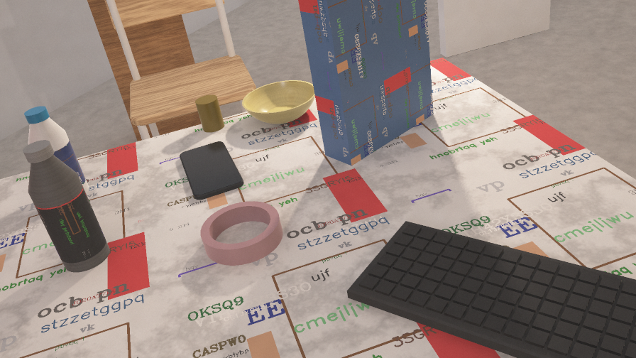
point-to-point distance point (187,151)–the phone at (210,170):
88mm.
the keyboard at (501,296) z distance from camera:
576mm.
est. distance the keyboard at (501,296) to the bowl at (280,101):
601mm.
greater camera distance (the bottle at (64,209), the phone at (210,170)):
The phone.
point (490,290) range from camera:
585mm.
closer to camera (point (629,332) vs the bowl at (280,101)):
Point (629,332).
